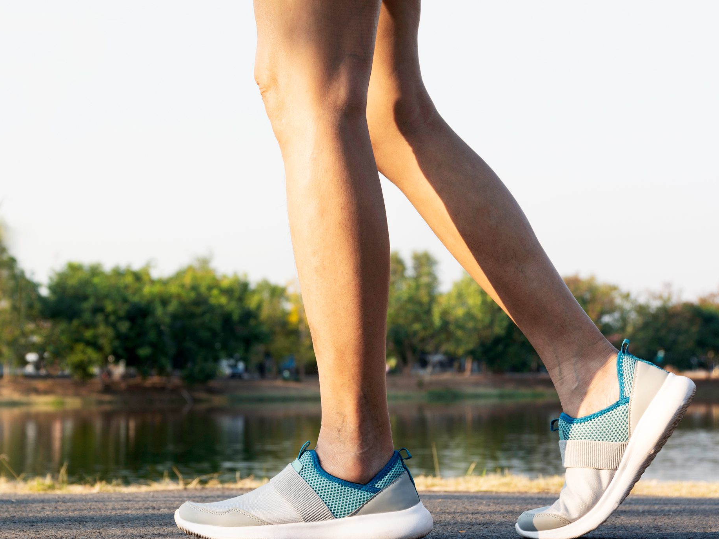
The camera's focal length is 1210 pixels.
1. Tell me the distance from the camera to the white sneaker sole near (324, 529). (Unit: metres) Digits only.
1.26
